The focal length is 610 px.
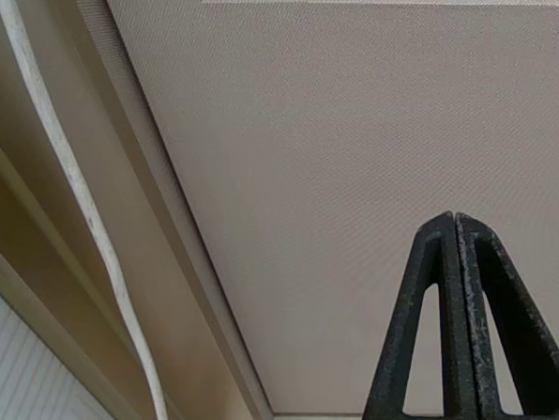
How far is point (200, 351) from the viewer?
1.699 feet

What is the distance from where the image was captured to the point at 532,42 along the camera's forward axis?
31.3cm

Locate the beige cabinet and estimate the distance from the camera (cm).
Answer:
(457, 147), 37.6 cm

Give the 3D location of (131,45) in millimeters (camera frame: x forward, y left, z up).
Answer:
(358, 78, 88)

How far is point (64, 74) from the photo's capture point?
32.8 centimetres

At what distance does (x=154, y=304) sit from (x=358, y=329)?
0.621 ft

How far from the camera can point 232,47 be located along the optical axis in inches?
13.68

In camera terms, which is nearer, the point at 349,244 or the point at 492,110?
the point at 492,110

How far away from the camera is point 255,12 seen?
0.329 meters

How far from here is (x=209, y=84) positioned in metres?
0.369

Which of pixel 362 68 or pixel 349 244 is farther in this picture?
pixel 349 244

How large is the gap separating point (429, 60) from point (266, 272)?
23.8cm

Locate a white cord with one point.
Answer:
(79, 195)

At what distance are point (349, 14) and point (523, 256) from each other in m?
0.237

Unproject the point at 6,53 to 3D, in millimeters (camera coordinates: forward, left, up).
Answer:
(319, 125, 72)

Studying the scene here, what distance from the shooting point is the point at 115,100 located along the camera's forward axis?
1.155ft

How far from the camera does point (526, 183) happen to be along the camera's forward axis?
38.8 centimetres

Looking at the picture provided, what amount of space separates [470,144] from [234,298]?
26.1 centimetres
